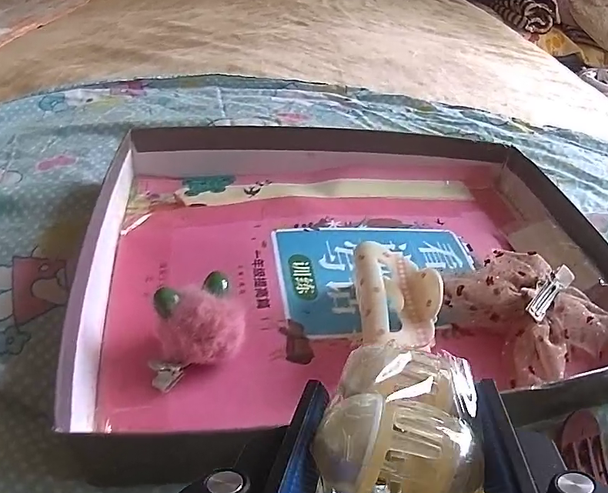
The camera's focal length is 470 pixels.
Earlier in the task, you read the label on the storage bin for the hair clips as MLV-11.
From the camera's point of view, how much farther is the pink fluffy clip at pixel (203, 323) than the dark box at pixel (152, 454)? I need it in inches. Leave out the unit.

1.8

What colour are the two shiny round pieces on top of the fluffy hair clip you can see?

The two shiny round pieces are green.

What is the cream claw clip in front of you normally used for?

Holding hair in place

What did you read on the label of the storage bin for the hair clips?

The label on the storage bin read MLV-11.

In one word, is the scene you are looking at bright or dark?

Bright

